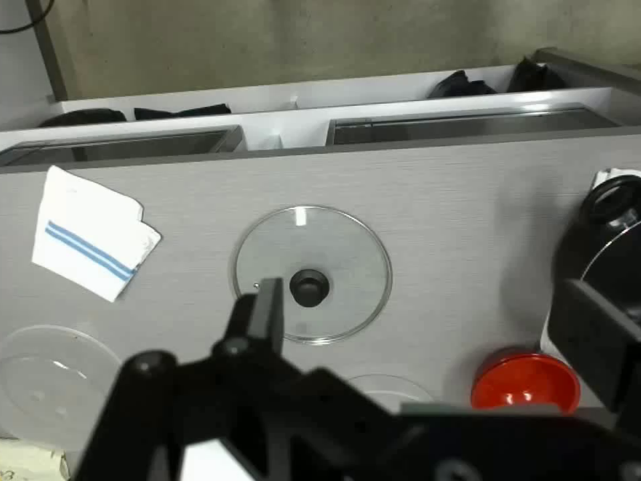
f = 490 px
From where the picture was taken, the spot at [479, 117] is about 1009 millimetres away.
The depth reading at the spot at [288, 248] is 748 millimetres.
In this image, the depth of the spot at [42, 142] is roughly 1126 millimetres.
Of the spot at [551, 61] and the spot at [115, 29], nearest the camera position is the spot at [551, 61].
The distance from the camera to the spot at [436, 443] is 81 millimetres.
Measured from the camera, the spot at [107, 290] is 803 millimetres away.
